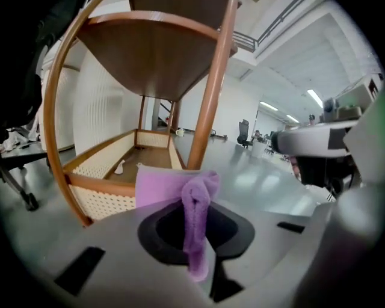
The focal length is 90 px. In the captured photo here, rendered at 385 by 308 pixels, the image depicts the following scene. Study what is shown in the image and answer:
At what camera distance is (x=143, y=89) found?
1.161ft

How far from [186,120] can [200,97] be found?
37.67 inches

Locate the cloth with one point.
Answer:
[193, 199]

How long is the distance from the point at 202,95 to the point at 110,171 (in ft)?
11.174

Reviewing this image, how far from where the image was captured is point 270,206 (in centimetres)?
36.2

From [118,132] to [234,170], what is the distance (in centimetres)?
90.3

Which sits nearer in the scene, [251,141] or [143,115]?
[143,115]

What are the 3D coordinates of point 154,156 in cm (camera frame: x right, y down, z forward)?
(-25.4, 1.7, 57.2)

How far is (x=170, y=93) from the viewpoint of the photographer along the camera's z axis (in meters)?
0.436

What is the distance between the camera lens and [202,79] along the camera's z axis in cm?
266.5

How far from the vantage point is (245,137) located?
259.9 cm

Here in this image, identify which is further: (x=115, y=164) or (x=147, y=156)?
(x=147, y=156)

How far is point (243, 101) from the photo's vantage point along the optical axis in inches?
112.12

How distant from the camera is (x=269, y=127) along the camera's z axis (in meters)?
4.845

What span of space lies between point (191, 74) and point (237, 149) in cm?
165.3

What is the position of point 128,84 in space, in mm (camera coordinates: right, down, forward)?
(-266, -290, 277)

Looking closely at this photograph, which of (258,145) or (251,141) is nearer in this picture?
(258,145)

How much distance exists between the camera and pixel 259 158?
4.194 ft
